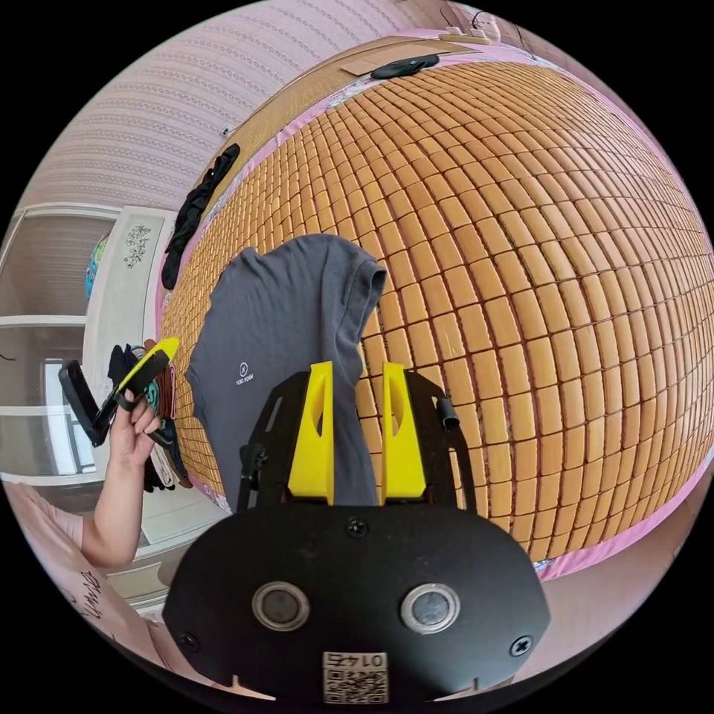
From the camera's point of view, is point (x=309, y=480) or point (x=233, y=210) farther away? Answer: Point (x=233, y=210) is deeper.
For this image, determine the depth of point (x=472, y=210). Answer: 151 millimetres or so.
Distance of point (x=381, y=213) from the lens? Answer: Close to 201 millimetres.
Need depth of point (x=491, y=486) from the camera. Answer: Roughly 147 millimetres from the viewpoint.
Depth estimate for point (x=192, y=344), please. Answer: Somewhere near 502 millimetres.
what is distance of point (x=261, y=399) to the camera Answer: About 307 millimetres.
